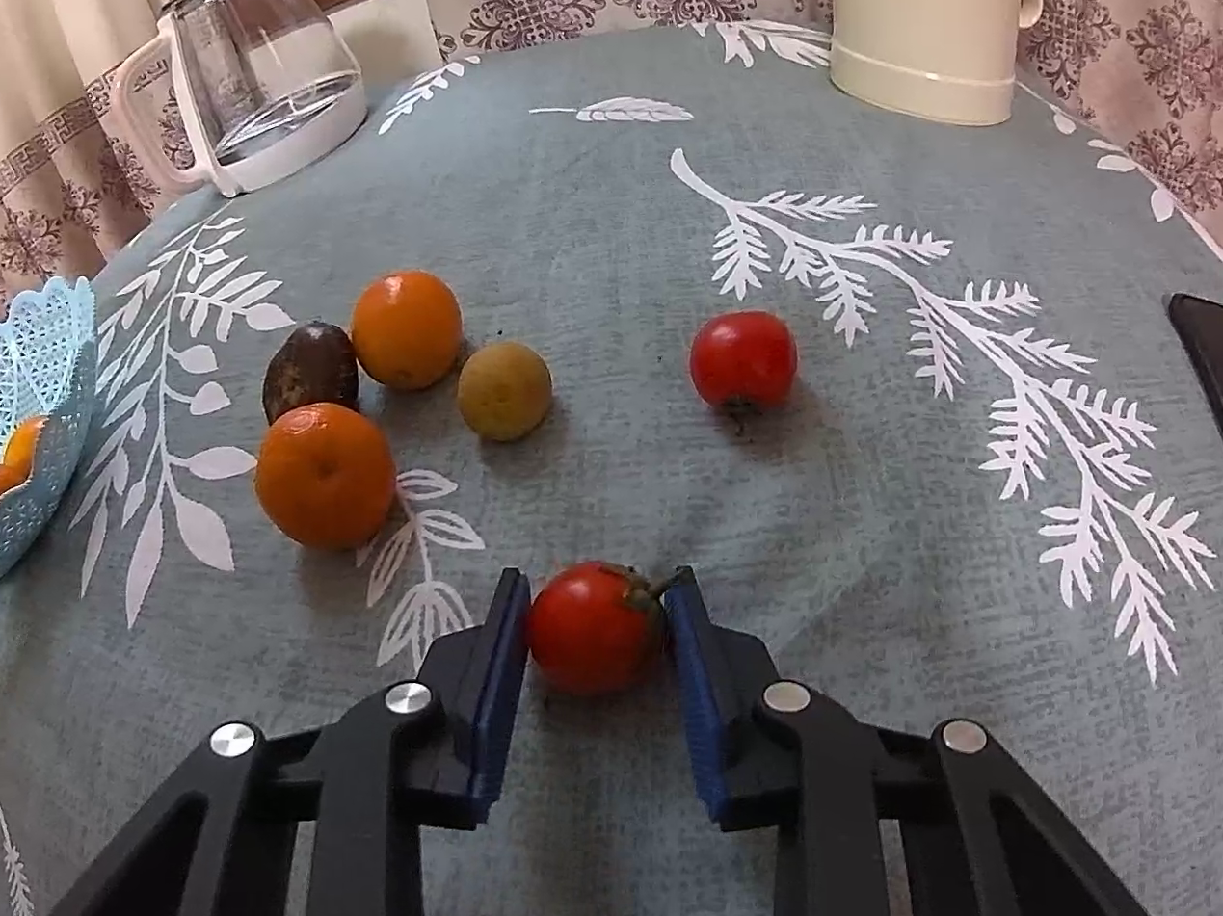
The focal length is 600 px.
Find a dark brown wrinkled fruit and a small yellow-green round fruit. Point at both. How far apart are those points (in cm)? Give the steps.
Dark brown wrinkled fruit: pixel (309, 380), depth ≈ 16.8 cm
Small yellow-green round fruit: pixel (503, 390), depth ≈ 15.8 cm
Offset across the image ≈ 6.4 cm
Depth offset = 16.8 − 15.8 = 1.0 cm
Distance = √(offset across the image² + depth offset²) = √(6.4² + 1.0²) = 6.5 cm
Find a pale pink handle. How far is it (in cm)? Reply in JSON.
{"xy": [135, 114], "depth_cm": 47.1}
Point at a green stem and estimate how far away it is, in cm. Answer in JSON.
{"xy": [638, 592], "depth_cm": 11.3}
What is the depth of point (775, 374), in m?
0.146
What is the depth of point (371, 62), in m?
0.542
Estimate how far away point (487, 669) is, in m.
0.085
